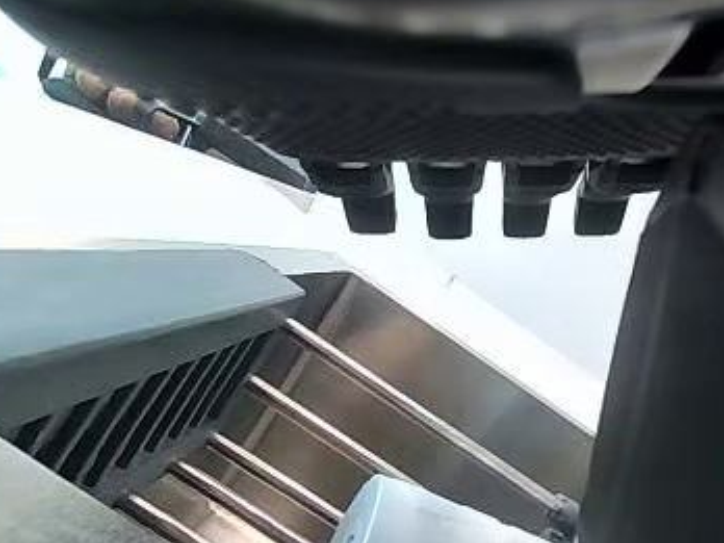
Which is further into the scene, point column 202, row 340 or point column 623, row 352?
Point column 202, row 340.
How far into the scene is point column 610, row 475, counting from the camera (cm)?
Approx. 6.0 cm.
In three-dimensional space, how far apart are point column 202, row 340 and point column 679, row 460 (cm)?
Approx. 11.0 cm.
Estimate depth: point column 679, row 460. Give it in cm.
Approx. 5.0 cm.
Quick one: depth of point column 408, row 319 (cm)?
Approx. 41.3 cm.
Is point column 600, row 508 more distant from the camera than 3 cm?
Yes.
